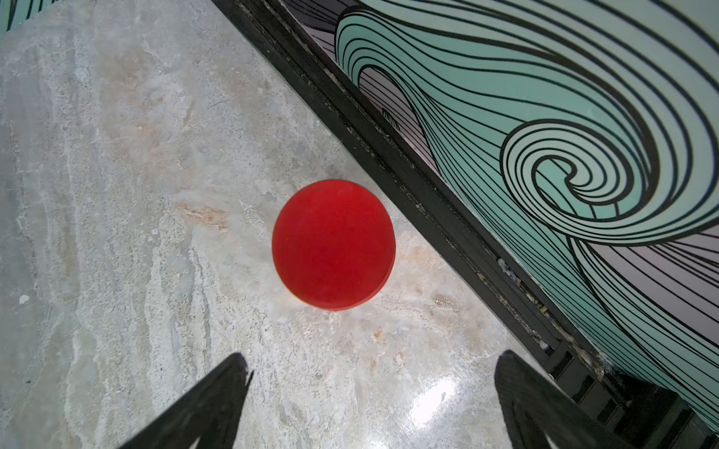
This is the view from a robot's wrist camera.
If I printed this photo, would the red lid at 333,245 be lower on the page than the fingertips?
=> No.
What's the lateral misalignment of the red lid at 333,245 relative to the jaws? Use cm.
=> Left: 1.9 cm.
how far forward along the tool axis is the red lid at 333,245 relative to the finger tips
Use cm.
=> 5.6 cm.
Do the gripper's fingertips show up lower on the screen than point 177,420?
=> No.
